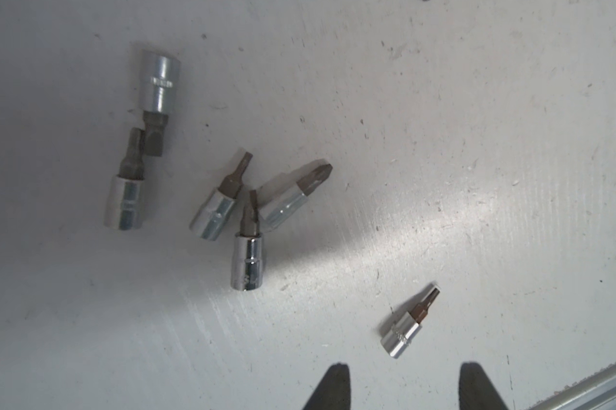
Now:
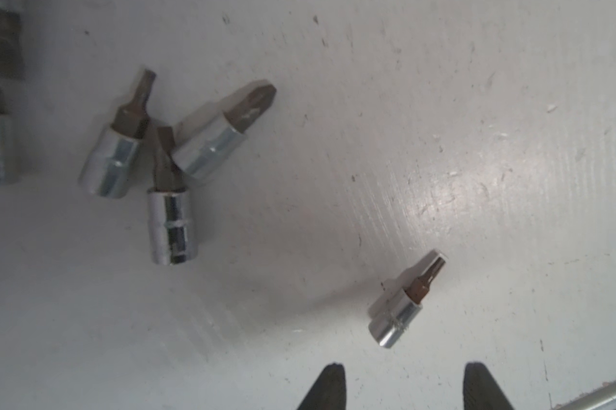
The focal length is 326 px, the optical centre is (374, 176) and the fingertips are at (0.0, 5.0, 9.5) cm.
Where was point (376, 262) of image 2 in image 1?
[388, 291]
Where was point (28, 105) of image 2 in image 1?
[156, 172]
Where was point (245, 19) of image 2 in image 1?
[315, 119]
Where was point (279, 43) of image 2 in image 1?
[336, 136]
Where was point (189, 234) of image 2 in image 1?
[259, 268]
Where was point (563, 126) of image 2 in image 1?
[523, 195]
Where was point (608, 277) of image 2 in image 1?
[556, 305]
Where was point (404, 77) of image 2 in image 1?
[418, 159]
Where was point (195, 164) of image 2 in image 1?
[273, 217]
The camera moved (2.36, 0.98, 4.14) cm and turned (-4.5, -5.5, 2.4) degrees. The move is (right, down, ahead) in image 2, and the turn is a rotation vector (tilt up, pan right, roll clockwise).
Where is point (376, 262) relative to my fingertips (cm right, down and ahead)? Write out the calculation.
Match in image 1: (388, 291)
Lens distortion: small
Without the rotation = (388, 291) rotated by (4.5, 5.5, -2.4) degrees = (423, 263)
Shift in x = 423 - 376 = 47 px
Pixels from centre = 423 - 374 = 49 px
Depth = (focal length · move right - pixels from centre · move ahead) / shift = (326 · 2.36 - 49 · 4.14) / 47 = (769.36 - 202.86) / 47 = 566.5 / 47 = 12.1 cm
Right of the camera ≈ 0.1 cm
Down from the camera ≈ 3.0 cm
Offset = (right, down, depth) - fingertips = (0.1, 3.0, 12.1) - (0.0, 5.0, 9.5) = (0.1, -2.0, 2.6) cm
Between the fingers? no
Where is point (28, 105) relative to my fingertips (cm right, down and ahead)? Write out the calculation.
Match in image 1: (156, 172)
Lens distortion: small
Without the rotation = (156, 172) rotated by (4.5, 5.5, -2.4) degrees = (198, 155)
Shift in x = 198 - 28 = 170 px
Pixels from centre = 198 - 374 = -176 px
Depth = (focal length · move right - pixels from centre · move ahead) / shift = (326 · 2.36 - (-176) · 4.14) / 170 = (769.36 - (-728.64)) / 170 = 1498 / 170 = 8.8 cm
Right of the camera = (x - centre x) · depth / focal length = (28 - 374) · 8.8 / 326 = -9.3 cm
Down from the camera = (y - centre y) · depth / focal length = (105 - 176) · 8.8 / 326 = -1.9 cm
Offset = (right, down, depth) - fingertips = (-9.3, -1.9, 8.8) - (0.0, 5.0, 9.5) = (-9.3, -6.9, -0.7) cm
Between the fingers? no
